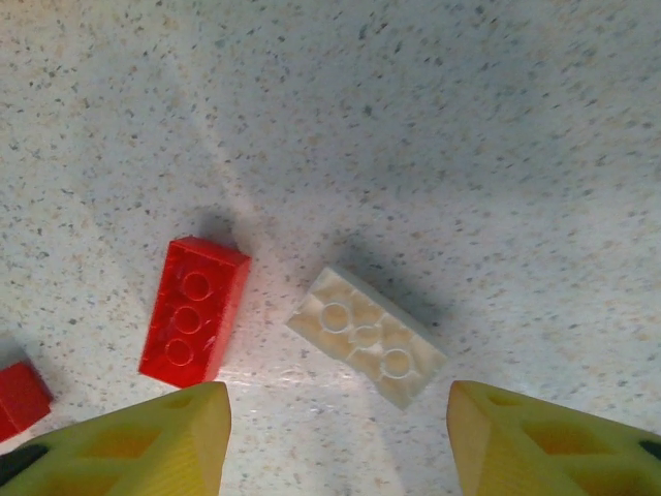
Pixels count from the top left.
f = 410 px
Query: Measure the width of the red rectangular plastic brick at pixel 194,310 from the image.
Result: 0.035 meters
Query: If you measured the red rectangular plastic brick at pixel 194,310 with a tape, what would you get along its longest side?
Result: 0.067 meters
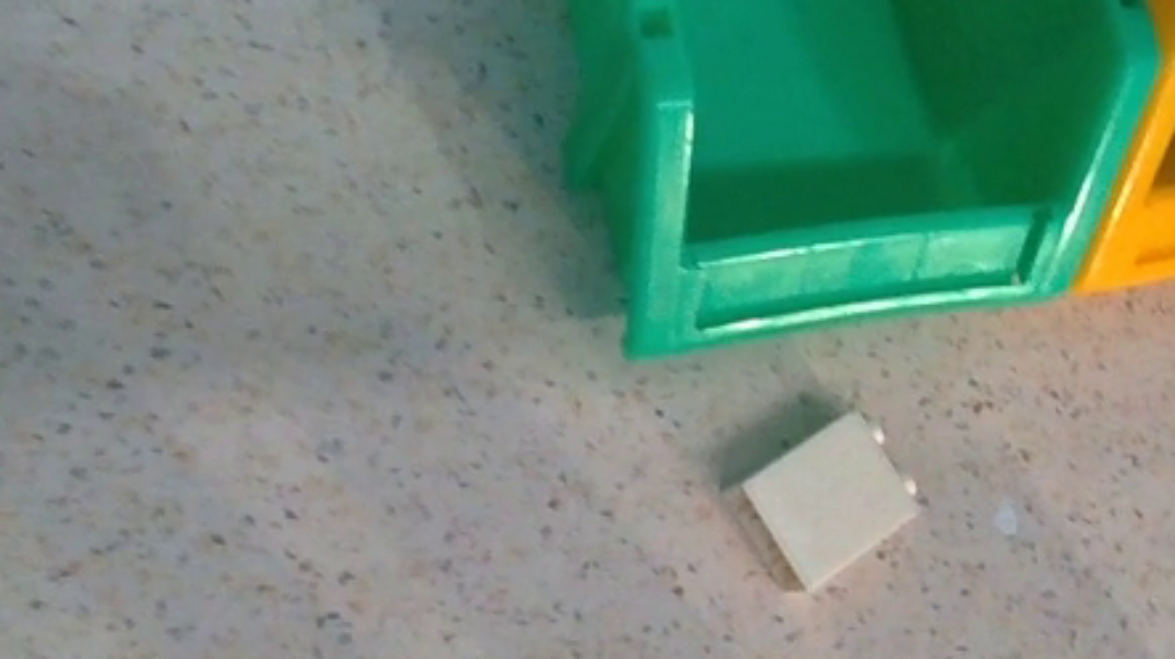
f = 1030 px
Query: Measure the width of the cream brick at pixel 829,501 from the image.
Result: 0.041 meters
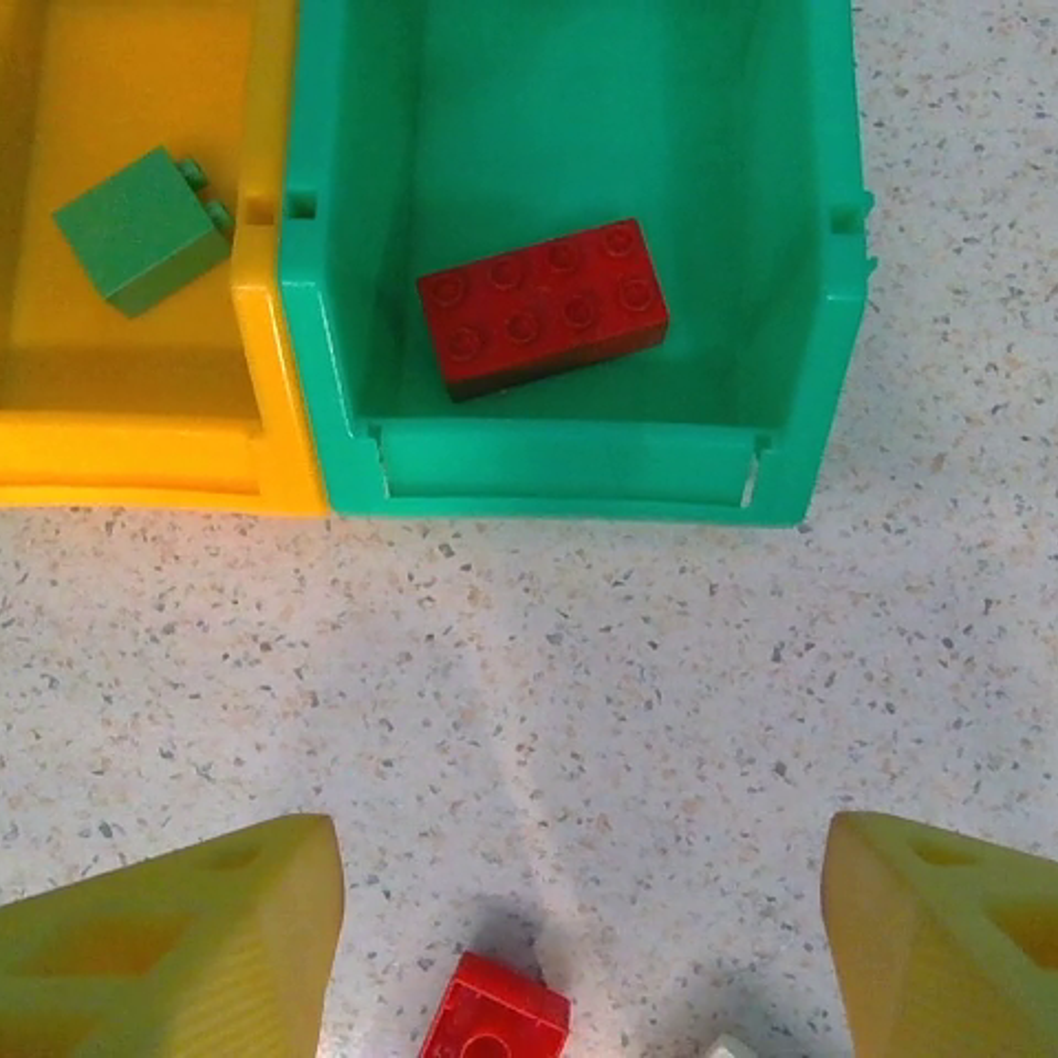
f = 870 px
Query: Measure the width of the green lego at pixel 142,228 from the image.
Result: 0.039 meters
